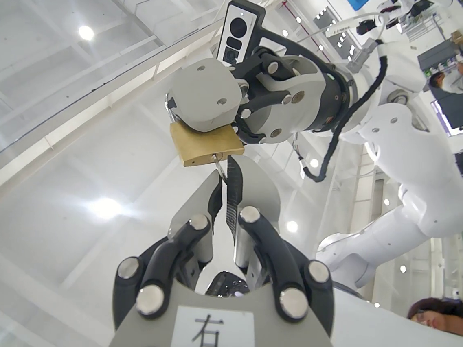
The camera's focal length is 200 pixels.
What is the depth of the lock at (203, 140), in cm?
13.0
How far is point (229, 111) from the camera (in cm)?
11.8
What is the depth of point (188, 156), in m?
0.120
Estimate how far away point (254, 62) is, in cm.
13.0
